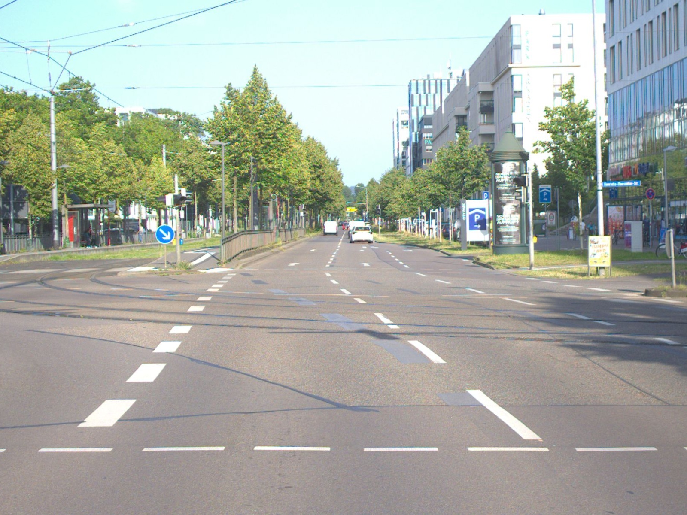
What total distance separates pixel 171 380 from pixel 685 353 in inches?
227

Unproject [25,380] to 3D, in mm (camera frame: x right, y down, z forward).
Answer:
(-3007, 1150, 13930)

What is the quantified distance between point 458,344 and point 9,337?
597cm

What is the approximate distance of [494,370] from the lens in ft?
47.6

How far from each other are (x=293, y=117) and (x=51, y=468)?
224 feet

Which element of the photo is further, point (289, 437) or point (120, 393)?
point (120, 393)

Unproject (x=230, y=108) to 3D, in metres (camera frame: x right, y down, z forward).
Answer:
(-5.11, -6.69, 66.63)

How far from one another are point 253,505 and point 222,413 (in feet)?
12.2

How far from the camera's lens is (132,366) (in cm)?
1506

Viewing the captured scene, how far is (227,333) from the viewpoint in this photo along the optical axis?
19.5 m

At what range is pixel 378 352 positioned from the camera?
52.8 ft

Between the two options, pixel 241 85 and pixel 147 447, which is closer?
pixel 147 447

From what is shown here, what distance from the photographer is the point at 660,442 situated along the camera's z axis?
9.92 m

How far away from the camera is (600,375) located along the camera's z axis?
14.0m

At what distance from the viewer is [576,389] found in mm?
12949

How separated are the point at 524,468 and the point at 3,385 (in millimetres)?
6247

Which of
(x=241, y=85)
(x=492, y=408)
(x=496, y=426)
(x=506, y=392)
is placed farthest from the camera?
(x=241, y=85)

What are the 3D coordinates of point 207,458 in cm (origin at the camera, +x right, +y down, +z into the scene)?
(-86, 127, 936)

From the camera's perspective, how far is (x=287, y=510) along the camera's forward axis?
773 centimetres

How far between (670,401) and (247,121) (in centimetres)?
5450

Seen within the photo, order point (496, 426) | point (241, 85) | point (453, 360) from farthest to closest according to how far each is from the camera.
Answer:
point (241, 85)
point (453, 360)
point (496, 426)

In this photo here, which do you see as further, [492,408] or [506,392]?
[506,392]

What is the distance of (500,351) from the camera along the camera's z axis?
16.4 metres
